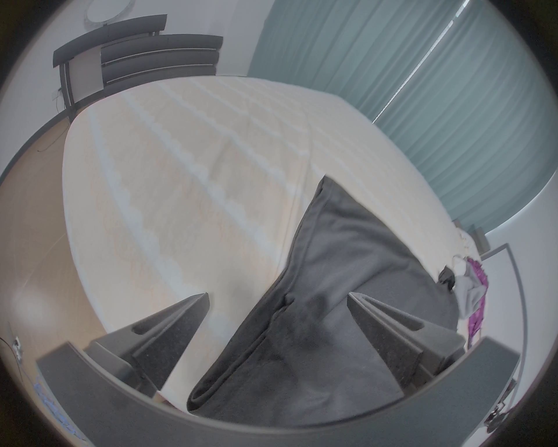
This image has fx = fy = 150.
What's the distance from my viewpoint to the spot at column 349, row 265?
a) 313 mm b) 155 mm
b)

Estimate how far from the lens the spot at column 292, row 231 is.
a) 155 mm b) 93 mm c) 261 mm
a)

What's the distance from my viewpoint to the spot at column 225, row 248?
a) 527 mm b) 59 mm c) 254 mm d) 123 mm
d)

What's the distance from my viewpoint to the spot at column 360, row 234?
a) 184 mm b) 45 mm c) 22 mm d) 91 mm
a)

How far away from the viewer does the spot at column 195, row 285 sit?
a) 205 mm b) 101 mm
b)

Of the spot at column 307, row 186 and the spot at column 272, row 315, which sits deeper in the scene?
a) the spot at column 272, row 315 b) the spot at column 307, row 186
b)

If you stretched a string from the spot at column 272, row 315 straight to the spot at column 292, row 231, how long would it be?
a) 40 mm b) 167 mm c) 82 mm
c)

